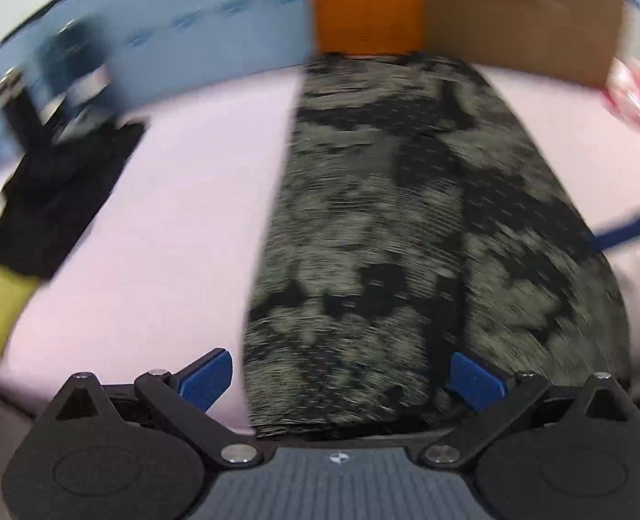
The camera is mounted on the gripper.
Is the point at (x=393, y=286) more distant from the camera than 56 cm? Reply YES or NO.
NO.
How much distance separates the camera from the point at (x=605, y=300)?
The camera sees the point at (x=605, y=300) at a depth of 19.1 cm.
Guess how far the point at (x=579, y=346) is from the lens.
Along the camera's viewing axis, the point at (x=579, y=346) is 17.2 cm out.
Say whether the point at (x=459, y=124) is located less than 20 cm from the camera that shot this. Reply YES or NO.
NO.
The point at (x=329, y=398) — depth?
The z-distance from the camera to the point at (x=329, y=398) is 18.0 cm.
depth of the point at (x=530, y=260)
The depth of the point at (x=530, y=260) is 22.6 cm.
